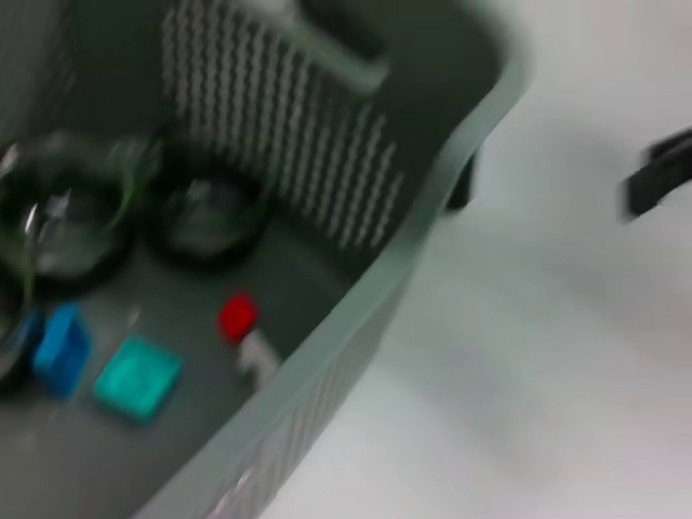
Need depth of the bin at (x=433, y=207) from the camera. Answer in millimetres. -> 220
Where along the depth axis is pixel (x=590, y=112), counting from the camera (millimetres)? -> 540
If you measured straight from the bin at (x=433, y=207) to pixel (x=375, y=357) with a ruler, what would you get (millimetres)? -> 178
I'd like the distance from the camera to pixel (x=638, y=276). Answer in millimetres. -> 447
distance pixel (x=484, y=330) and pixel (x=590, y=112)
Answer in millimetres. -> 242
Estimate how far pixel (x=72, y=254) lies from pixel (x=319, y=309) in the physical scene. Answer in millimetres. -> 140
